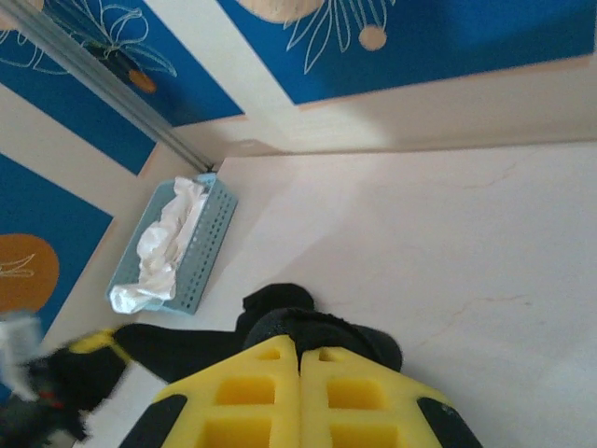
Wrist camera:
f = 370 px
Q1. How far off is the point at (x=475, y=46) from whoever took this picture? [cm]
A1. 43.1

Q2. how far away is the basket at (x=201, y=247) from the camera in this shot
[cm]
A2. 71.9

Q3. what's the real distance the point at (x=280, y=53) to the basket at (x=201, y=247)
[cm]
A3. 38.3

Q4. I need to know which of the point at (x=512, y=53) and the point at (x=206, y=254) is farther from the camera.
A4. point at (x=206, y=254)

Q5. which one is more distant the point at (x=77, y=37) or the point at (x=582, y=107)
A5. point at (x=77, y=37)

